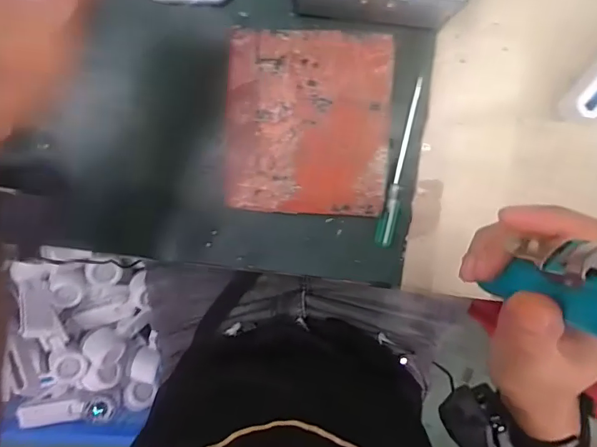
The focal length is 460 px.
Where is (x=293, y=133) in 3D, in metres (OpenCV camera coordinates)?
(-0.004, -0.073, 0.371)

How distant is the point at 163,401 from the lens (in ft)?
1.668

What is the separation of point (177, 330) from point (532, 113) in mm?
460

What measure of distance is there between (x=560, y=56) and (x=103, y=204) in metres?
0.426

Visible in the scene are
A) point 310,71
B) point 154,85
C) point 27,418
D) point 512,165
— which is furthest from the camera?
point 27,418

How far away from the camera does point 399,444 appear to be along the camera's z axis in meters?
0.491

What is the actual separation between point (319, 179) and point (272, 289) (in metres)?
0.244

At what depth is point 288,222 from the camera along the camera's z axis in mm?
421

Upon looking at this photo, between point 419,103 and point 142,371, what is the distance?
647mm

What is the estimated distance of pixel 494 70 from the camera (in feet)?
1.289

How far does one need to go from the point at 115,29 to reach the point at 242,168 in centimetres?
17.4

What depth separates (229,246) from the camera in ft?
1.393

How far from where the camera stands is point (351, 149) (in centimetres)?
37.2

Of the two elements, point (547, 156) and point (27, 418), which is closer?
point (547, 156)

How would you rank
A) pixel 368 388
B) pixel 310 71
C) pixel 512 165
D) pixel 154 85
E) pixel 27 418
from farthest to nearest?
pixel 27 418
pixel 368 388
pixel 154 85
pixel 512 165
pixel 310 71

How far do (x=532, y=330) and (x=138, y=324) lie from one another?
72.6 centimetres

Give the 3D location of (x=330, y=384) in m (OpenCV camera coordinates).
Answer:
(0.037, 0.188, 0.538)

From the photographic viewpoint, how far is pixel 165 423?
503 millimetres

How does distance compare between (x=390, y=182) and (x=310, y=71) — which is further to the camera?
(x=390, y=182)

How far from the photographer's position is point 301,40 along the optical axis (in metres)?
0.359

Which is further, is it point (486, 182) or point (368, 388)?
point (368, 388)

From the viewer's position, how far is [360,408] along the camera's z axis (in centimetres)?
52.2

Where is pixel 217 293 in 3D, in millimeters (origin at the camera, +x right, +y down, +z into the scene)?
(-101, 88, 579)
